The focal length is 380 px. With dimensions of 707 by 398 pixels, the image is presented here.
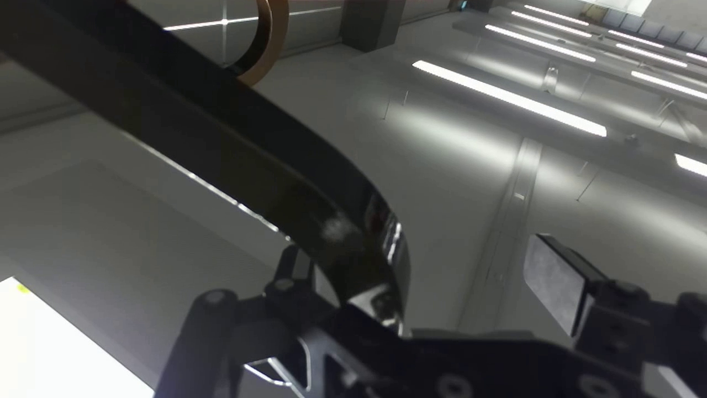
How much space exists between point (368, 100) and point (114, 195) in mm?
2581

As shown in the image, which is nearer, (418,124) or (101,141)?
(101,141)

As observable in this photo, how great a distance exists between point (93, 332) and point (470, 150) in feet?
9.091

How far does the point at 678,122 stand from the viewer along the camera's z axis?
4.484 m

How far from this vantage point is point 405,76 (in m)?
2.855

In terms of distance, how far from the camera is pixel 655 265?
227.8 cm

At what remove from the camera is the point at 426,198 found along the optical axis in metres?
2.375

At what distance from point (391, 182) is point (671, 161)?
1.845 meters

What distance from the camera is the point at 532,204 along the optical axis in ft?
8.364

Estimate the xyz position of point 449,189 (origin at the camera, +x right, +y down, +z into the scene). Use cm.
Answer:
(67.7, -6.1, 251.0)

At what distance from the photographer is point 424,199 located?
7.698ft

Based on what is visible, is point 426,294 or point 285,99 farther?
point 285,99

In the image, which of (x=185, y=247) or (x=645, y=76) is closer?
(x=185, y=247)

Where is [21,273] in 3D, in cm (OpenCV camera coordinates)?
(-76.6, 17.6, 89.0)

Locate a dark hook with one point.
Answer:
[237, 138]

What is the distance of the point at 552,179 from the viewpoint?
288.8cm

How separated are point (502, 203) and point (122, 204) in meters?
2.141

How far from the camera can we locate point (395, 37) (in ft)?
15.150
